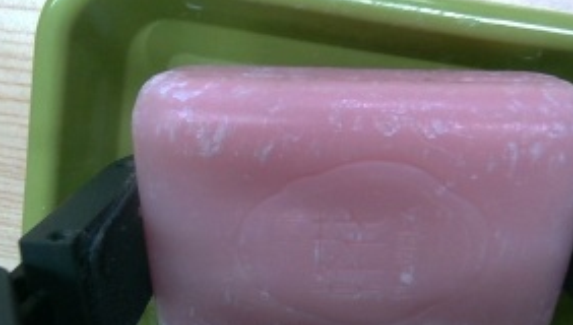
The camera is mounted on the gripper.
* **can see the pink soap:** Yes
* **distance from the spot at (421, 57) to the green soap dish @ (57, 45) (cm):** 8
